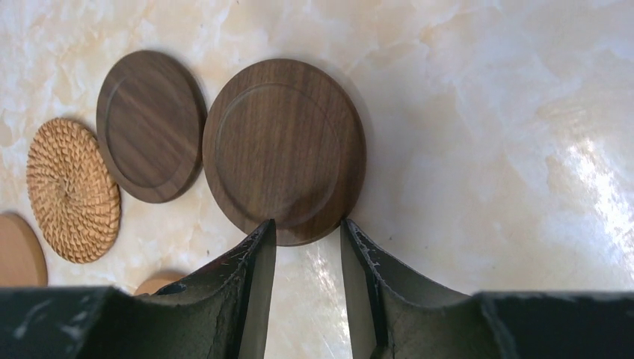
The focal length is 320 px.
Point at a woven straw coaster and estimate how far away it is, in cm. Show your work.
Location: (73, 190)
Edges: (42, 125), (100, 256)
Size in the image = √((100 − 42)² + (256 − 125)²) = 143 px
True size ≈ 10.7 cm
Distance = focal length × true size ÷ size in the image = 320 × 10.7 ÷ 143 = 23.9 cm
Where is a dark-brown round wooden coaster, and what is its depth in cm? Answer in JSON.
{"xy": [285, 140], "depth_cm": 15.1}
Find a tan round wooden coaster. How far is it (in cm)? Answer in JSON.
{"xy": [22, 263], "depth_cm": 27.5}
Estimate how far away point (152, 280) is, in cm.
20.8
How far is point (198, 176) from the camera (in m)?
0.186
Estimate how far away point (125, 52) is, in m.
0.198
